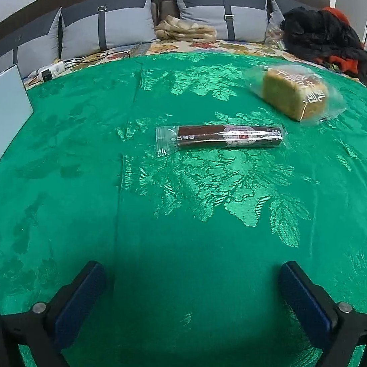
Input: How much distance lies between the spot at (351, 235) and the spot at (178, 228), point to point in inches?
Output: about 5.2 in
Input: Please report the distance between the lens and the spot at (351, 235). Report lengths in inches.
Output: about 4.5 in
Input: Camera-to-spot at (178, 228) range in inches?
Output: about 5.0 in
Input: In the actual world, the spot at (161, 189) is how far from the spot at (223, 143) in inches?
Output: about 2.6 in
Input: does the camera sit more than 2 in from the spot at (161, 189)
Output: yes
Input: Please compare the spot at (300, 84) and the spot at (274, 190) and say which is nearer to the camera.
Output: the spot at (274, 190)
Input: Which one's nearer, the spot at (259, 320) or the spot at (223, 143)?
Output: the spot at (259, 320)
